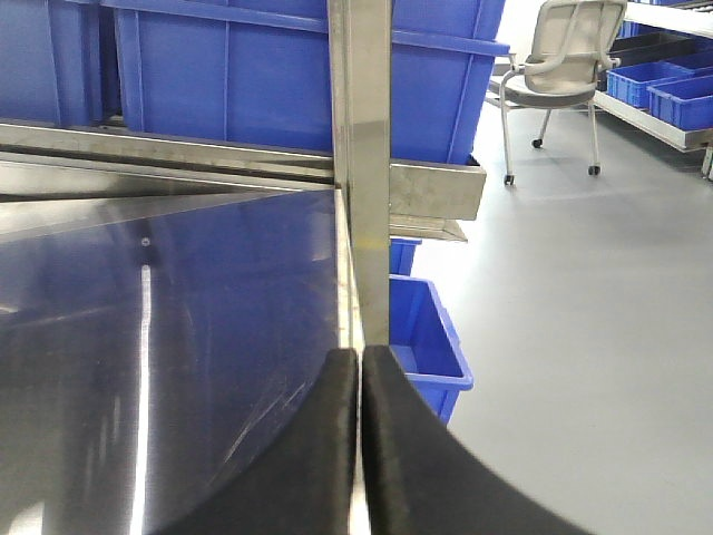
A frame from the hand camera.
What is the direct line distance between the small blue bin at <429, 336> and the chair at <563, 57>? (in cm) Roughly is fine. Just the number.
193
Depth check: which is nearer the camera, the chair at <563, 57> or pixel <517, 388>?
pixel <517, 388>
Work out which of the small blue bin at <429, 336> and pixel <498, 240> is closer to the camera.
small blue bin at <429, 336>
